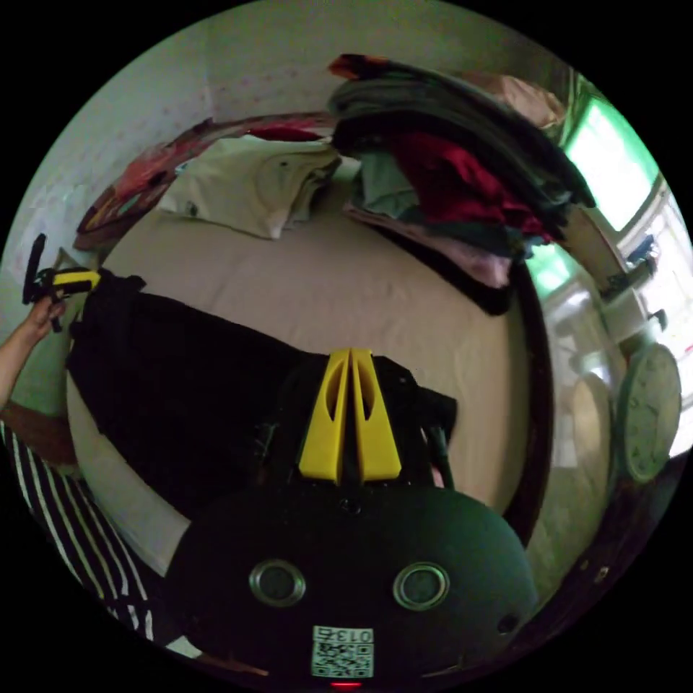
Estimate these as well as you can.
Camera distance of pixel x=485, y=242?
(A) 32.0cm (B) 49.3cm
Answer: (A)
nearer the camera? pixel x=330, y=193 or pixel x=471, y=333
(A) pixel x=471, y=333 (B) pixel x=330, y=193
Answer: (A)
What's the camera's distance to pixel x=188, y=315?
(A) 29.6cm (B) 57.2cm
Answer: (A)
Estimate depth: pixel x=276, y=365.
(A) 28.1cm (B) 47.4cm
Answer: (A)
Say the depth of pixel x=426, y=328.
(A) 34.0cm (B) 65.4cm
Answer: (A)
